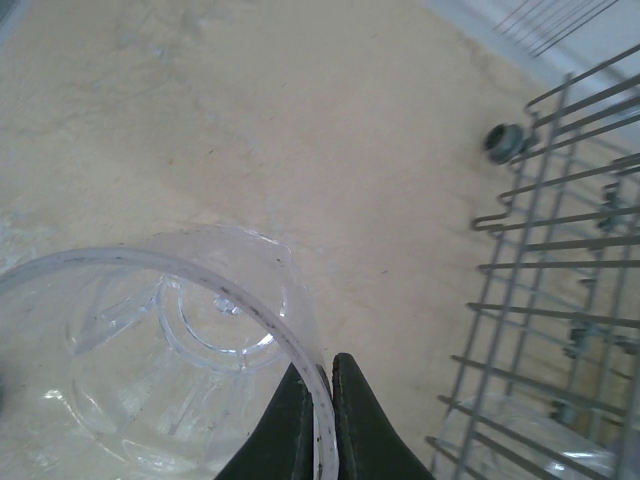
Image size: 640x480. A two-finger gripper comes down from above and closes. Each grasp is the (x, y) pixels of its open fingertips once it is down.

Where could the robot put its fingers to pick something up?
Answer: [[481, 119], [505, 176]]

